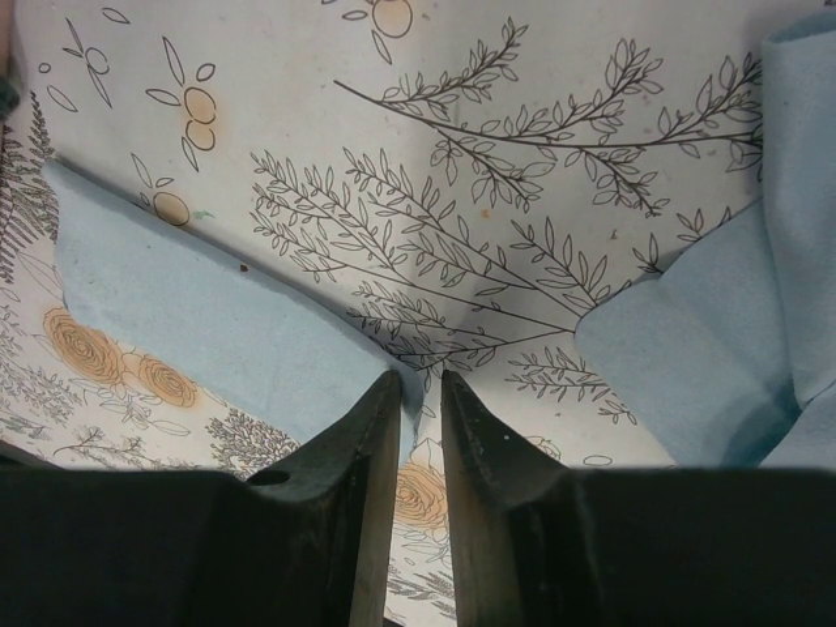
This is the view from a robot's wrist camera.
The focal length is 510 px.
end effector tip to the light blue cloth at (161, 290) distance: 3.7 inches.
